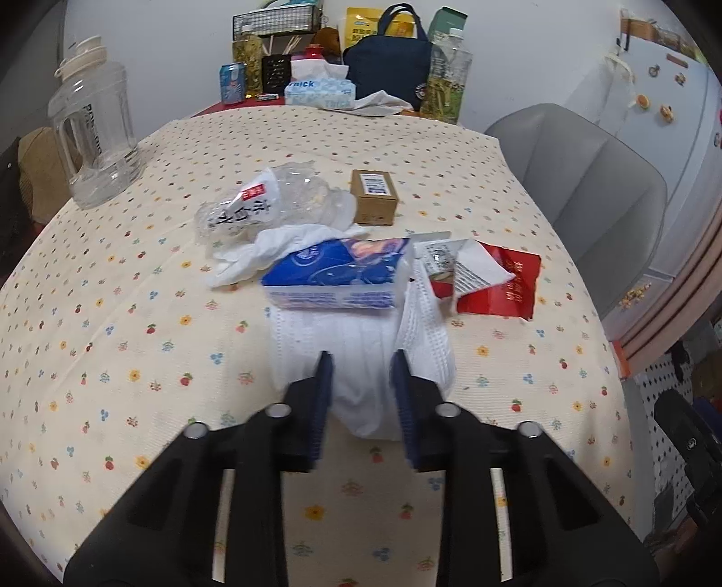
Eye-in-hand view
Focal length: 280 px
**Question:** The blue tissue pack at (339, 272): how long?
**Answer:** 7.4cm

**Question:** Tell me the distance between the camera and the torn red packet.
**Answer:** 15.9cm

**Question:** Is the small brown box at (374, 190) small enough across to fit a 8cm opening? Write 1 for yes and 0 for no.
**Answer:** 1

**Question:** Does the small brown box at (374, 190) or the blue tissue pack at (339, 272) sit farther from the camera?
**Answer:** The small brown box

